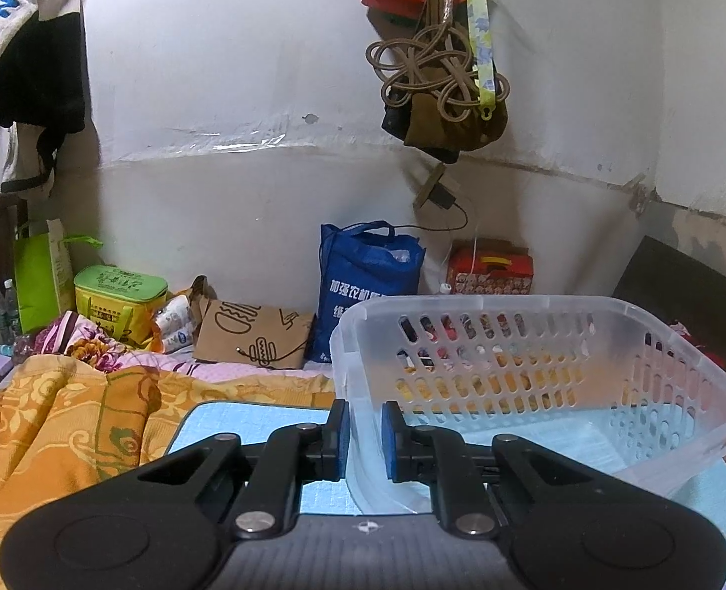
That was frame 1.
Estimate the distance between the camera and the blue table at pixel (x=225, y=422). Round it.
Approximately 32 cm.

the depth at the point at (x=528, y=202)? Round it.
Approximately 103 cm.

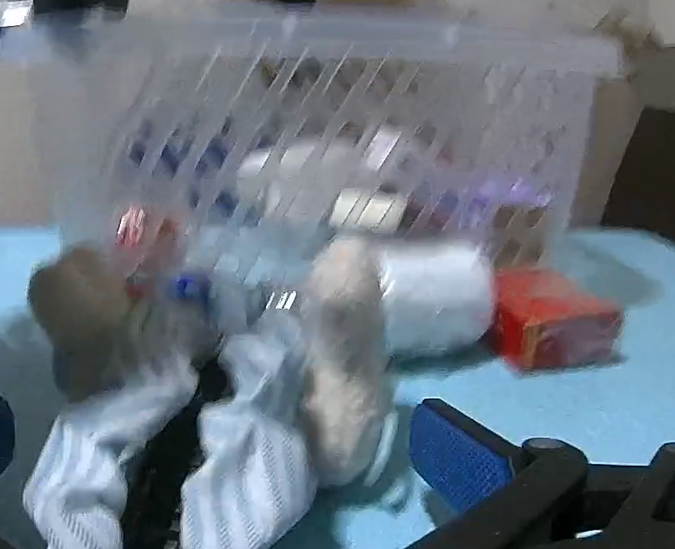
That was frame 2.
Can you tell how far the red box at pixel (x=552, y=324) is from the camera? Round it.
Approximately 23 cm.

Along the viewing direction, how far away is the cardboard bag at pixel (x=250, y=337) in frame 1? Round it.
Approximately 99 cm.

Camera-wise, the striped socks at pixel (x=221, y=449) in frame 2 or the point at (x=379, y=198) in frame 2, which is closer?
The striped socks at pixel (x=221, y=449) in frame 2.

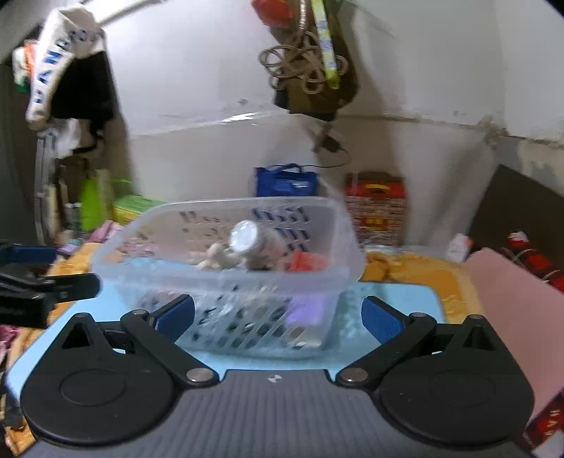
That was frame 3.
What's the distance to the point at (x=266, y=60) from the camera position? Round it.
Approximately 76 cm.

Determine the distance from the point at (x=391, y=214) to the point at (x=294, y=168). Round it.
Approximately 47 cm.

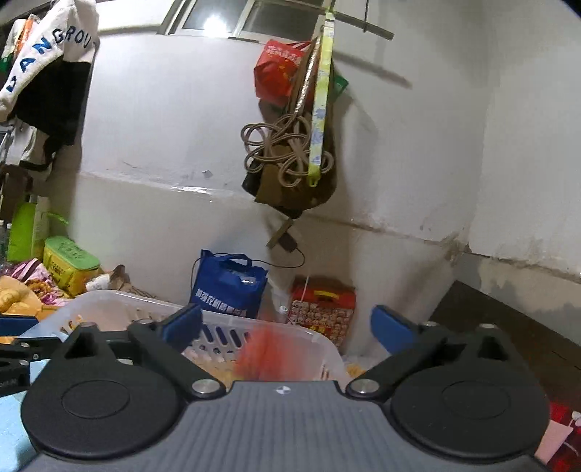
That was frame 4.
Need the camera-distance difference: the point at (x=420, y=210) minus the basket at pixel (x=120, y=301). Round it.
Approximately 80 cm.

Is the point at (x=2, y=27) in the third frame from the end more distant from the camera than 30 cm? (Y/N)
N.

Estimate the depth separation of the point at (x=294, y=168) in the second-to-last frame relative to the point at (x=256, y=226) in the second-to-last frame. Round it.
Approximately 76 cm.

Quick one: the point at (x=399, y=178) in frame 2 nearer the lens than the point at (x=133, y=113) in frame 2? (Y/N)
N.

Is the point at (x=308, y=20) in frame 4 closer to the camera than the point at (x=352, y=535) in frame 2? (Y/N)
N.

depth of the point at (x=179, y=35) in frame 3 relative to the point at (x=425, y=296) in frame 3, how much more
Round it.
Approximately 52 cm.

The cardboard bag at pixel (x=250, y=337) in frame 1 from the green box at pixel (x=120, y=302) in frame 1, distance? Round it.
Approximately 38 cm.

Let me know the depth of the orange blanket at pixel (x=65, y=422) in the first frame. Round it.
Approximately 49 cm.

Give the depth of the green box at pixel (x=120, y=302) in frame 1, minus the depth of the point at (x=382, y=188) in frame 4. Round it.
-21 cm.

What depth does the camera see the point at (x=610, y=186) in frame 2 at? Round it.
Approximately 136 cm.

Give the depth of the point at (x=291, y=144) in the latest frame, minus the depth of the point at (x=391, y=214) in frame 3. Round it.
-30 cm.

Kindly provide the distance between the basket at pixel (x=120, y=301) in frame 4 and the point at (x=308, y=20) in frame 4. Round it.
Approximately 134 cm.

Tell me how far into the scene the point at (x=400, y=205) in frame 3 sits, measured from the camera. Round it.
Approximately 104 cm.

